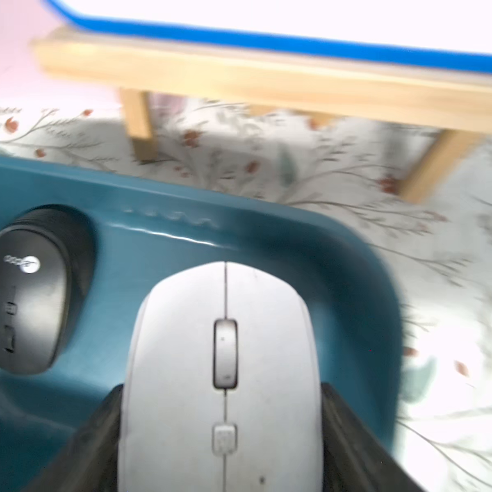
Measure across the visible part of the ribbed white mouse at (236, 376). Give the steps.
Actual span ≈ 5.4 cm
Edges: (126, 376), (318, 376)
Span in pixels = 318 - 126 = 192 px
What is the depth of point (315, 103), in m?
0.11
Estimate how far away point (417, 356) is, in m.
0.18
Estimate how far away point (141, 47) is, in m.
0.11
